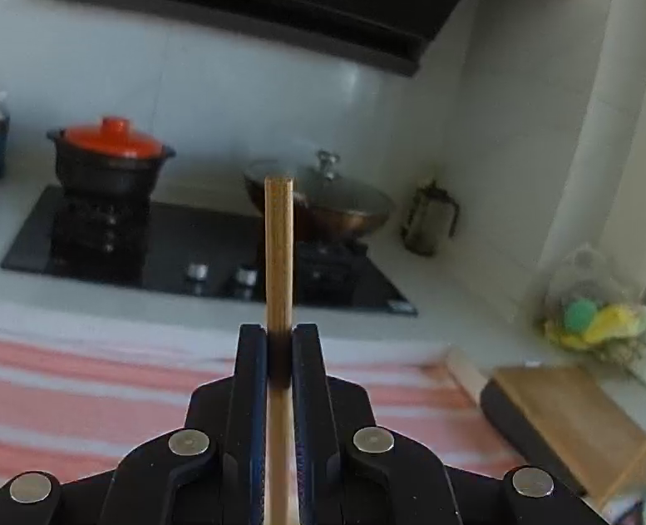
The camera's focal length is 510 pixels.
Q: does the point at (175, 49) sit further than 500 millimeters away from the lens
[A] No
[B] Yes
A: [B] Yes
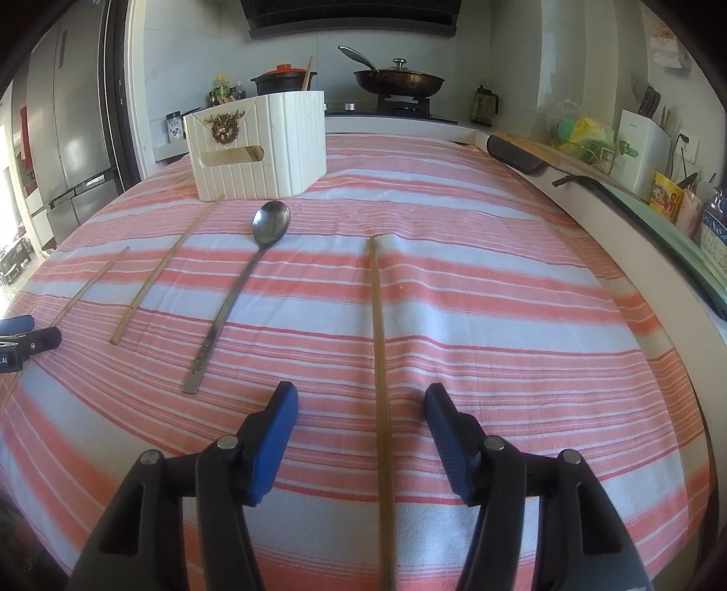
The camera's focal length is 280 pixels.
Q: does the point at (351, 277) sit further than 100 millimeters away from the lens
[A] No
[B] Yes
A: [B] Yes
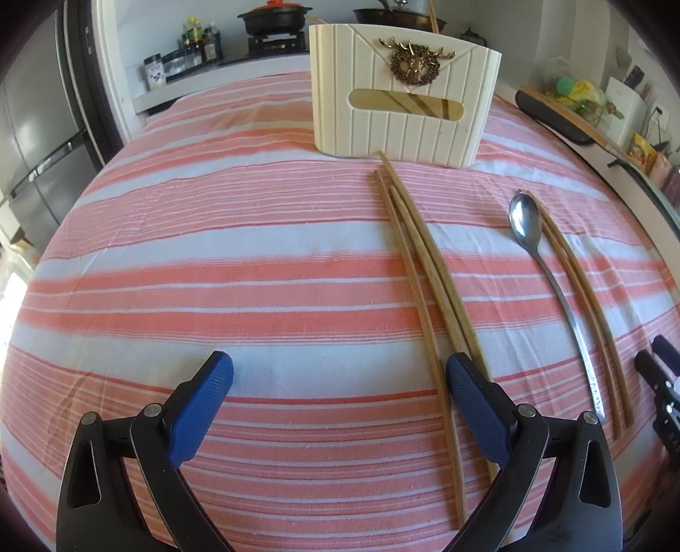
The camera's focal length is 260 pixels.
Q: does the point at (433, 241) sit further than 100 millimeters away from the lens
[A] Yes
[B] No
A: [A] Yes
